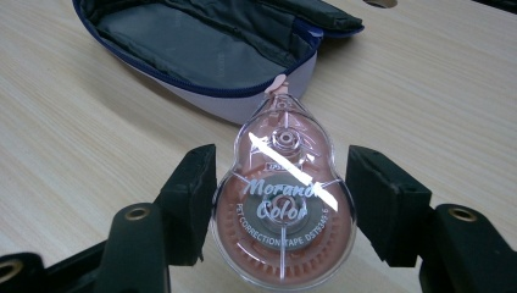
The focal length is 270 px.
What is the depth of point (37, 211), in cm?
17.0
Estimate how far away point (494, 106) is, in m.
0.25
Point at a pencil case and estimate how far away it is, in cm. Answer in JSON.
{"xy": [212, 47], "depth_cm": 26.5}
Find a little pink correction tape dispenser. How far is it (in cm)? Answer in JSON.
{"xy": [284, 221], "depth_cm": 7.9}
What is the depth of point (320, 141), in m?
0.10
